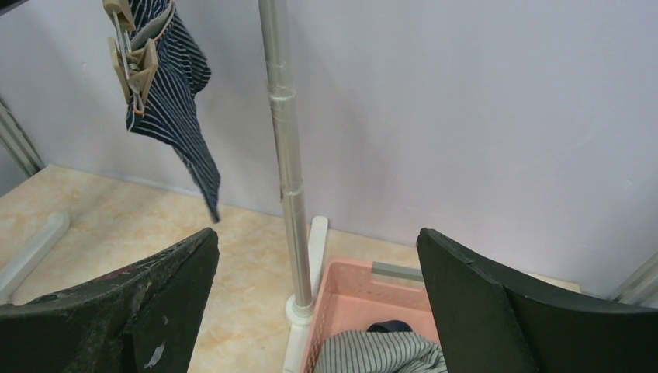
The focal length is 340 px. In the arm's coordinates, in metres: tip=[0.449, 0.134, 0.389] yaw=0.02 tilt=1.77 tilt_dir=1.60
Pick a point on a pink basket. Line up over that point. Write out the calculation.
Pink basket: pixel (359, 301)
Going straight down, the gripper lands: below the picture
Offset right in the picture ≈ 0.068 m
Offset up in the picture ≈ 0.198 m
Picture right, in the arm's axes = (cos(yaw), sin(yaw)) = (cos(0.02), sin(0.02)) = (1.000, 0.020)
Picture up, in the arm's axes = (-sin(yaw), cos(yaw)) = (-0.020, 1.000)
Move = offset right × picture right + offset up × picture up = 0.068 × (1.000, 0.020) + 0.198 × (-0.020, 1.000) = (0.064, 0.199) m
New position = tip + move = (0.449, 0.134) + (0.064, 0.199) = (0.513, 0.333) m
Length of the move = √(0.064² + 0.199²) = 0.209 m
Lined up before moving (within 0.02 m)? 0.209 ≥ 0.02, so no
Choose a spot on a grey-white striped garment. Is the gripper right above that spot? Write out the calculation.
Grey-white striped garment: pixel (357, 351)
Going straight down, the gripper lands: below the picture
Offset right in the picture ≈ 0.046 m
Offset up in the picture ≈ 0.072 m
Picture right, in the arm's axes = (cos(yaw), sin(yaw)) = (cos(0.02), sin(0.02)) = (1.000, 0.020)
Picture up, in the arm's axes = (-sin(yaw), cos(yaw)) = (-0.020, 1.000)
Move = offset right × picture right + offset up × picture up = 0.046 × (1.000, 0.020) + 0.072 × (-0.020, 1.000) = (0.045, 0.073) m
New position = tip + move = (0.449, 0.134) + (0.045, 0.073) = (0.494, 0.207) m
Length of the move = √(0.045² + 0.073²) = 0.086 m
Lined up (within 0.02 m)? 0.086 ≥ 0.02, so no
